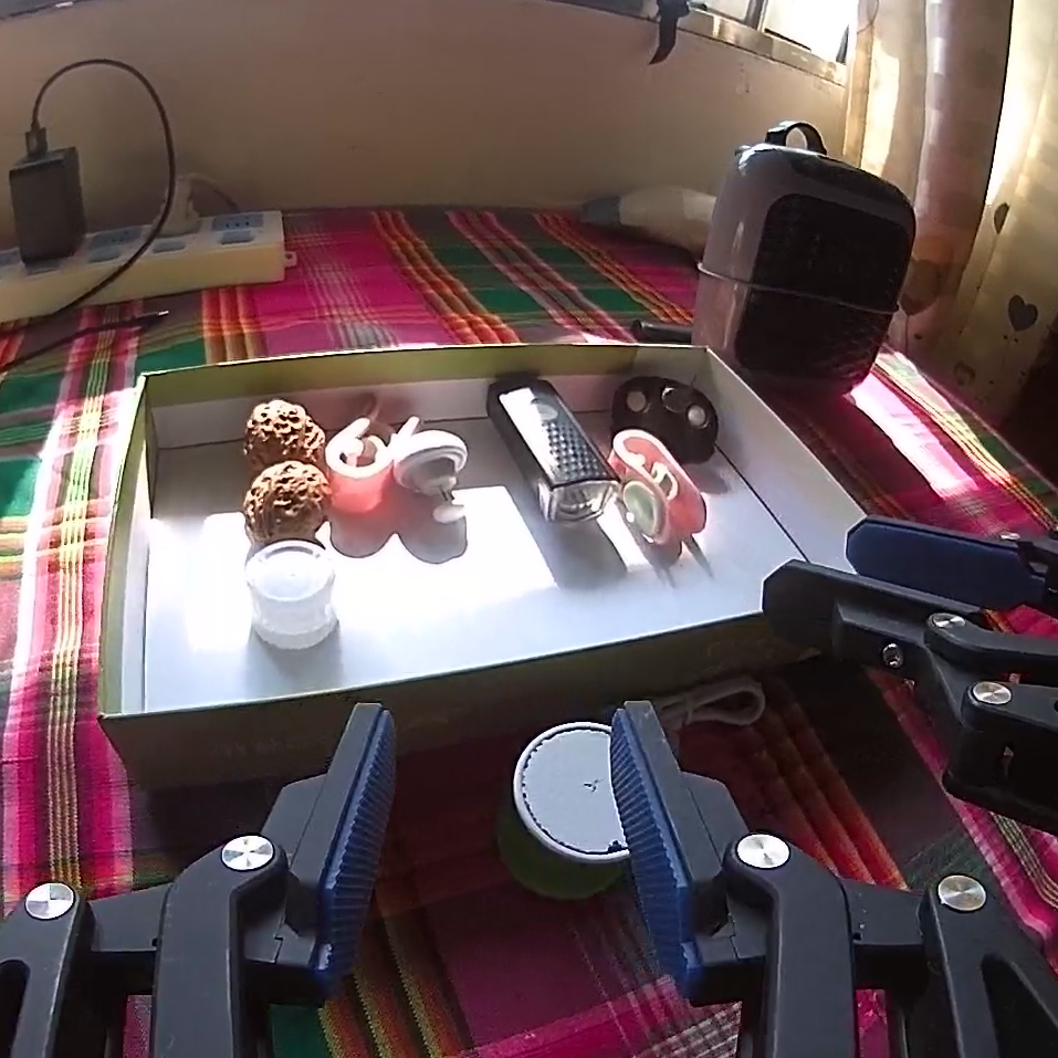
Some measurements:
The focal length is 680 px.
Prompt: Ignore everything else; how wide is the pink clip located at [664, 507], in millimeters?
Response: Approximately 28 mm

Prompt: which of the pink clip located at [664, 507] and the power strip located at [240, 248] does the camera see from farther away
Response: The power strip

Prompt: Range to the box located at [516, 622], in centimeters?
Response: Approximately 20.9 cm

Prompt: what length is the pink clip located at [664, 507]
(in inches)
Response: Approximately 1.8 in

